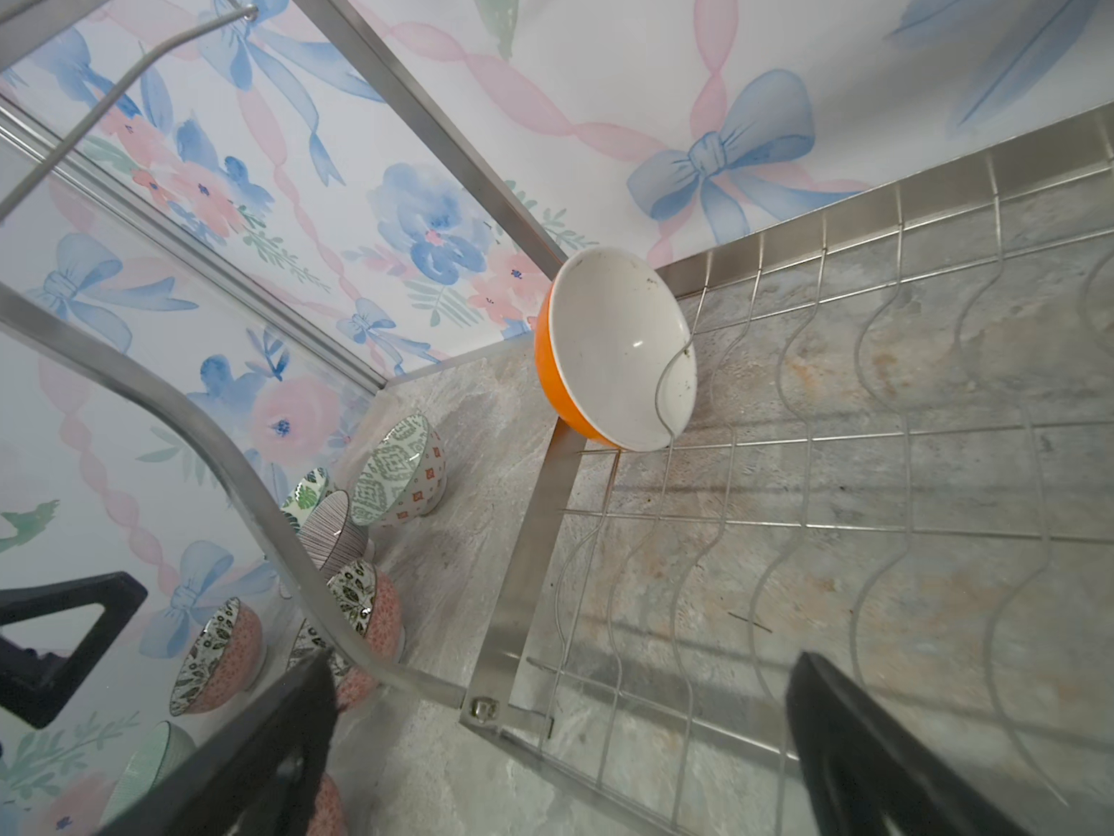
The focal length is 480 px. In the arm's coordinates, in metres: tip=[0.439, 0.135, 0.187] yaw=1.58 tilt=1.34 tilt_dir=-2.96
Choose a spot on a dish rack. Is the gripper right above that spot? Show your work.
Dish rack: pixel (966, 487)
Where the gripper would land: (823, 813)
Gap right in the picture ≈ 0.104 m
Gap up in the picture ≈ 0.097 m
Picture right, in the arm's axes = (cos(yaw), sin(yaw)) = (cos(1.58), sin(1.58)) = (-0.009, 1.000)
Picture up, in the arm's axes = (-sin(yaw), cos(yaw)) = (-1.000, -0.009)
Move = gap right * picture right + gap up * picture up = 0.104 * (-0.009, 1.000) + 0.097 * (-1.000, -0.009) = (-0.098, 0.103) m
New position = tip + move = (0.439, 0.135) + (-0.098, 0.103) = (0.341, 0.238) m
Distance to move = sqrt((-0.098)^2 + 0.103^2) = 0.142 m
Lined up (within 0.02 m)? 0.142 >= 0.02, so no
